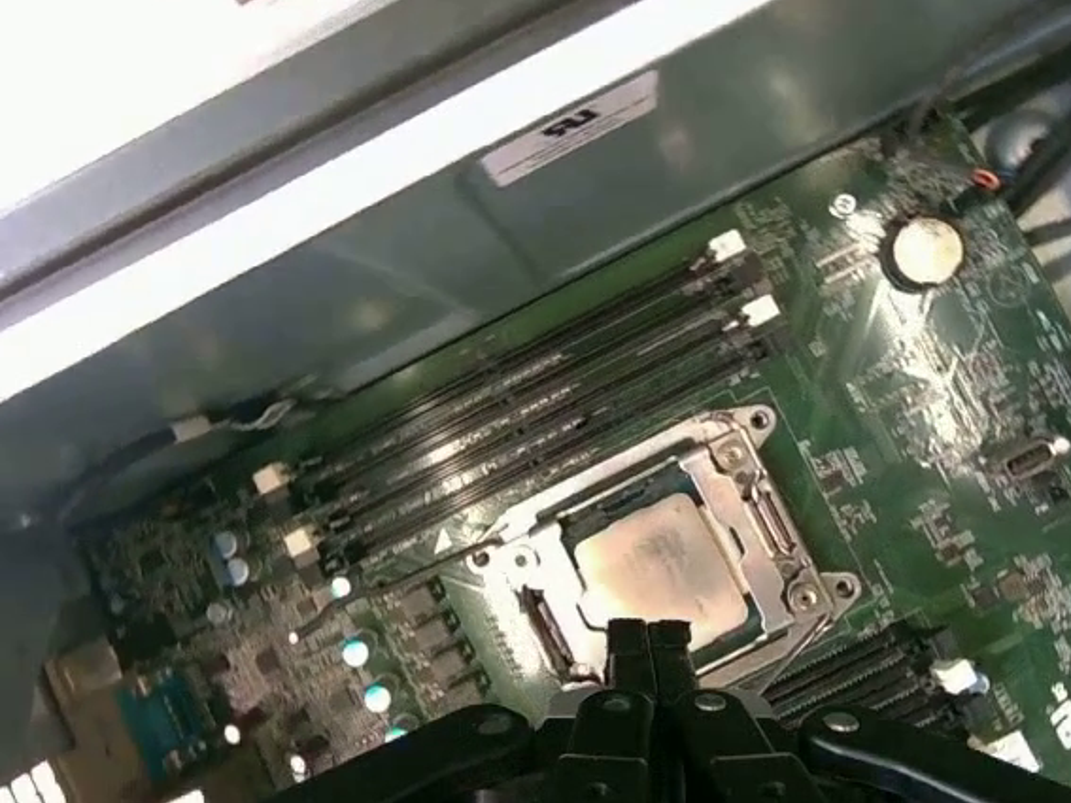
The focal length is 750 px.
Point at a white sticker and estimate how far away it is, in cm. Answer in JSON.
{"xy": [631, 101], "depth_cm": 11.9}
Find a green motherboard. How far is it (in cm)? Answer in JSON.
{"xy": [295, 597], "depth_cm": 23.1}
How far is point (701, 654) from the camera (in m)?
0.219
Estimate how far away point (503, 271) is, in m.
0.184
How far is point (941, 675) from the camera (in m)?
0.204
